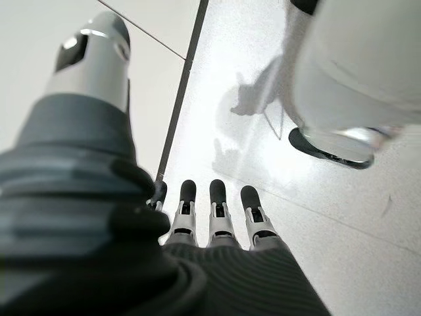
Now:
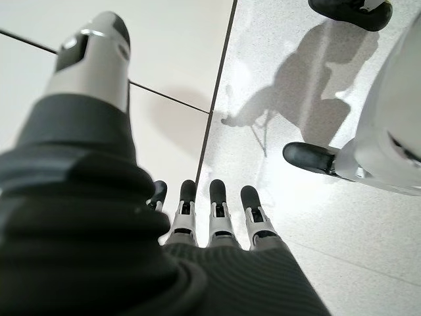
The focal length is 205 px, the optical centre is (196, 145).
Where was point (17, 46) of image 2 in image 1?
out of view
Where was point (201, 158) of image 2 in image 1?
[178, 107]
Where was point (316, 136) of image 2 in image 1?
[282, 91]
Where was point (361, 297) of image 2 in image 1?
[303, 232]
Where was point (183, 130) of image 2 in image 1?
[155, 69]
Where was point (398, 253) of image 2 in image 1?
[339, 197]
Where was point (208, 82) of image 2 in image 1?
[185, 27]
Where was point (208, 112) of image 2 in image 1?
[185, 60]
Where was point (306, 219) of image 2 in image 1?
[264, 166]
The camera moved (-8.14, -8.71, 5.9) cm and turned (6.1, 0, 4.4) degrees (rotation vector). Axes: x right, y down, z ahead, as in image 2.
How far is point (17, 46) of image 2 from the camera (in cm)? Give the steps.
Same point in image 1: out of view, so can't triangulate
Depth ≈ 16.3 cm
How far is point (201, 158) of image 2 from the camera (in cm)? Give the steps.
Same point in image 1: (178, 107)
Lens distortion: small
Without the rotation = (178, 107) rotated by (-6.1, 0, -4.4) degrees = (176, 131)
Shift in y = 131 - 158 = -27 px
Pixels from centre = 131 - 145 = -14 px
Depth = (focal length * move down - pixels from centre * move ahead) / shift = (205 * (-8.71) - (-14) * 5.9) / (-27) = (-1785.55 - (-82.6)) / (-27) = -1702.95 / (-27) = 63.1 cm
